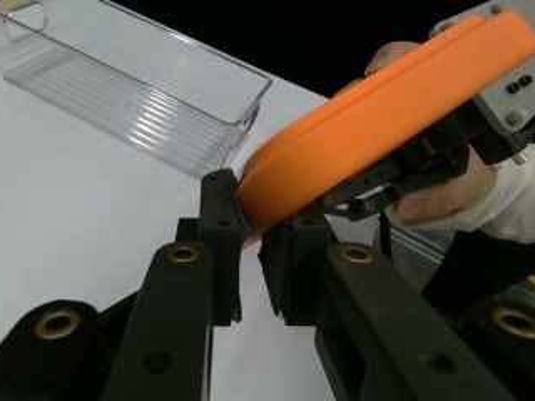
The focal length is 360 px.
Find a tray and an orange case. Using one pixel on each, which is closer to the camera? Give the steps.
Tray: pixel (157, 101), depth ≈ 30.7 cm
Orange case: pixel (373, 117), depth ≈ 8.4 cm
Compare the depths: 8.4 < 30.7
Closer: orange case
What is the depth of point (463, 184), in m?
0.221
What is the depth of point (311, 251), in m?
0.082
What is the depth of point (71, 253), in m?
0.266
